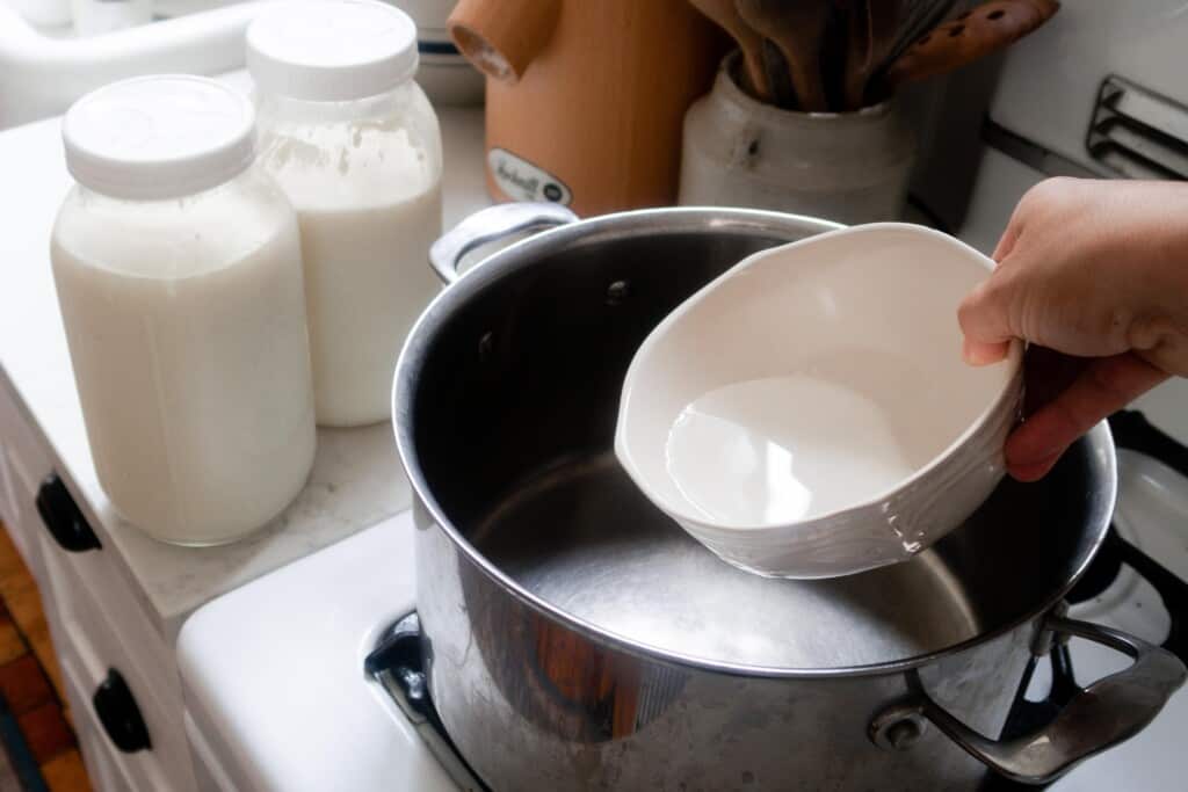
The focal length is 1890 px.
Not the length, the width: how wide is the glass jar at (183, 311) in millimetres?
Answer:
129
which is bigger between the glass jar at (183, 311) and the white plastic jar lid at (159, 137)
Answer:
glass jar
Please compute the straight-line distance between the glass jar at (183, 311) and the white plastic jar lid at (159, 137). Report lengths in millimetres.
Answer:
93
